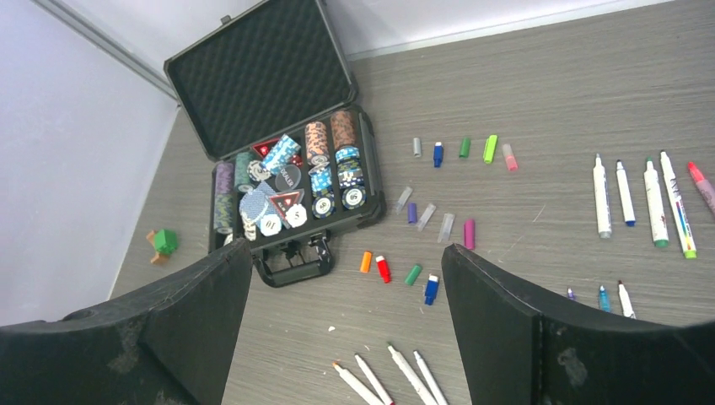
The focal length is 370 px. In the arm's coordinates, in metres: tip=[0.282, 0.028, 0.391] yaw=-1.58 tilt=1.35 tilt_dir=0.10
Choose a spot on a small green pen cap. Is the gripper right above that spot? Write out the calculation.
Small green pen cap: pixel (490, 147)
Going straight down, the gripper lands at: (478, 338)
Gap right in the picture ≈ 0.059 m
Gap up in the picture ≈ 0.260 m
Picture right, in the arm's axes = (cos(yaw), sin(yaw)) = (cos(-1.58), sin(-1.58)) = (-0.009, -1.000)
Picture up, in the arm's axes = (-sin(yaw), cos(yaw)) = (1.000, -0.009)
Move = gap right × picture right + gap up × picture up = 0.059 × (-0.009, -1.000) + 0.260 × (1.000, -0.009) = (0.259, -0.061) m
New position = tip + move = (0.282, 0.028) + (0.259, -0.061) = (0.541, -0.033) m
Length of the move = √(0.259² + (-0.061)²) = 0.266 m
Lined up (within 0.02 m)? 0.266 ≥ 0.02, so no
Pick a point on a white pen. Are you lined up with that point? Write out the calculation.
White pen: pixel (425, 375)
Going straight down, the gripper lands at: (478, 338)
Gap right in the picture ≈ -0.072 m
Gap up in the picture ≈ -0.041 m
Picture right, in the arm's axes = (cos(yaw), sin(yaw)) = (cos(-1.58), sin(-1.58)) = (-0.009, -1.000)
Picture up, in the arm's axes = (-sin(yaw), cos(yaw)) = (1.000, -0.009)
Move = gap right × picture right + gap up × picture up = -0.072 × (-0.009, -1.000) + (-0.041) × (1.000, -0.009) = (-0.040, 0.072) m
New position = tip + move = (0.282, 0.028) + (-0.040, 0.072) = (0.242, 0.100) m
Length of the move = √((-0.040)² + 0.072²) = 0.082 m
Lined up (within 0.02 m)? 0.082 ≥ 0.02, so no
